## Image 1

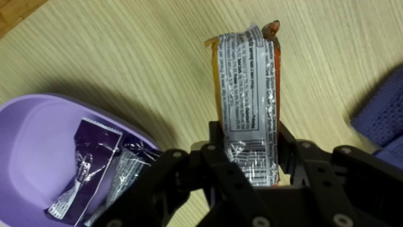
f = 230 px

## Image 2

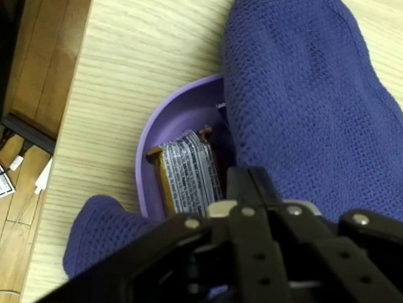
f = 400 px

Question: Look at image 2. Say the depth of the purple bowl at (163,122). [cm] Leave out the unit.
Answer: 27.9

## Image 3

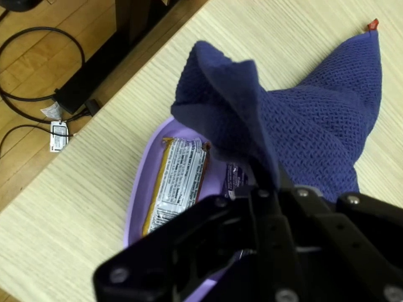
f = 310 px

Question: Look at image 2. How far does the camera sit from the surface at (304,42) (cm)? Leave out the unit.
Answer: 28.6

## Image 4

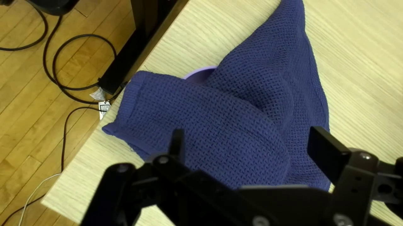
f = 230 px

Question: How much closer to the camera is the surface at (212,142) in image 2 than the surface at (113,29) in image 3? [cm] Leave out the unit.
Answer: 72.4

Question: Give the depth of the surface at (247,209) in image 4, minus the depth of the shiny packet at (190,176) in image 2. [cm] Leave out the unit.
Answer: -19.5

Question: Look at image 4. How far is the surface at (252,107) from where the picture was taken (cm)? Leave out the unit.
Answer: 22.8

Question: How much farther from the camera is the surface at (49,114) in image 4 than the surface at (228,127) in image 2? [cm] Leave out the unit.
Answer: 61.9

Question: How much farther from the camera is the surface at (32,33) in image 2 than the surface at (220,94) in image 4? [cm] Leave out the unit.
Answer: 70.5

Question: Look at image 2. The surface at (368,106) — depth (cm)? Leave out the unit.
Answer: 30.7

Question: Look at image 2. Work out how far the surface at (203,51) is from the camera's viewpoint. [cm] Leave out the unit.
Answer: 30.5

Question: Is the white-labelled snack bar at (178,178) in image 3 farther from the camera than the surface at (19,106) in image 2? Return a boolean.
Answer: False

